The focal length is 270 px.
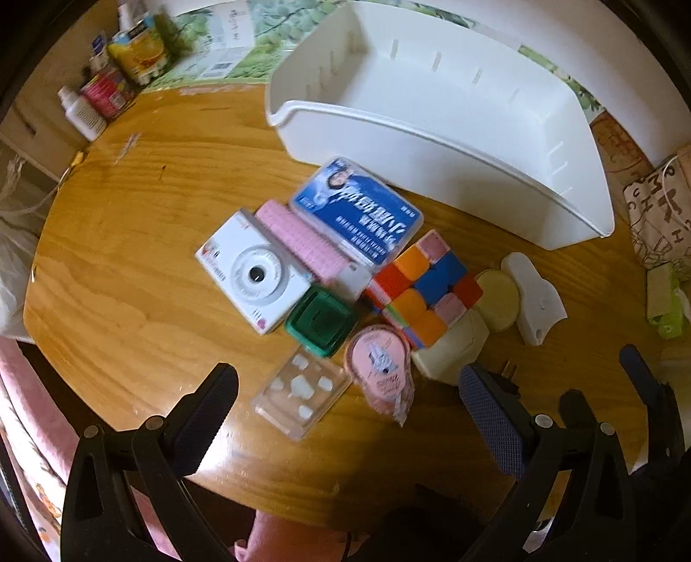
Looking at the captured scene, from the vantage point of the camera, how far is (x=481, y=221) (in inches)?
8.71

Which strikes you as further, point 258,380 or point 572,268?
point 572,268

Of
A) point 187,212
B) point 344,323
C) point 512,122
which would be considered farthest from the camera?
point 512,122

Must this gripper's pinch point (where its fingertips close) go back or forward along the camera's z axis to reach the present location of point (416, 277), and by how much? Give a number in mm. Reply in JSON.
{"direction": "forward", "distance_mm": 24}

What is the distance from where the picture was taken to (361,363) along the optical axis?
18.0 cm

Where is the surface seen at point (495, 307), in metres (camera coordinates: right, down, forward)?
(0.122, 0.015, 0.192)

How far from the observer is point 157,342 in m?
0.19

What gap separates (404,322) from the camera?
0.15 meters

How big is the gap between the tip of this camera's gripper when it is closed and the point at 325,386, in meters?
0.07

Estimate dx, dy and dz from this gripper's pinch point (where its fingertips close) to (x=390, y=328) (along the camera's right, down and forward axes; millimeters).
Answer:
(32, -7, 56)

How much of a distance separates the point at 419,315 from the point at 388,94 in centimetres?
25.8

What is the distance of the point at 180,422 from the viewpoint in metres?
0.06

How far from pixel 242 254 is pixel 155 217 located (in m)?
0.13

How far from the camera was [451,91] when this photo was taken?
0.825 feet

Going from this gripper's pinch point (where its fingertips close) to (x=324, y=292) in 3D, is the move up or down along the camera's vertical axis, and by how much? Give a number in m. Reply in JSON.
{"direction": "up", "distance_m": 0.033}

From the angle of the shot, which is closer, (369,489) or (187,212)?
(369,489)

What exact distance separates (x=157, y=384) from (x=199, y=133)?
0.27 m

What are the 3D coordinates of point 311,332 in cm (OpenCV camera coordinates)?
(-2.1, 2.6, 16.1)

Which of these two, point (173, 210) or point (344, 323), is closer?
point (344, 323)

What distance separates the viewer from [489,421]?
0.251 ft

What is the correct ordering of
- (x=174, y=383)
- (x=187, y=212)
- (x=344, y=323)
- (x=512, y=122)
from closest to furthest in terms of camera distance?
(x=344, y=323) < (x=174, y=383) < (x=187, y=212) < (x=512, y=122)

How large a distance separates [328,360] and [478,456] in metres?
0.17

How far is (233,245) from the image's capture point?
188 millimetres

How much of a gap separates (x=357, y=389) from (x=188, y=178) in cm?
25.9

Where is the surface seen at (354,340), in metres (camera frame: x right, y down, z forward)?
(0.006, 0.036, 0.184)

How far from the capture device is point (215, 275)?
7.27 inches

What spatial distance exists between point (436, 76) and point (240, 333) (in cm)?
38.4
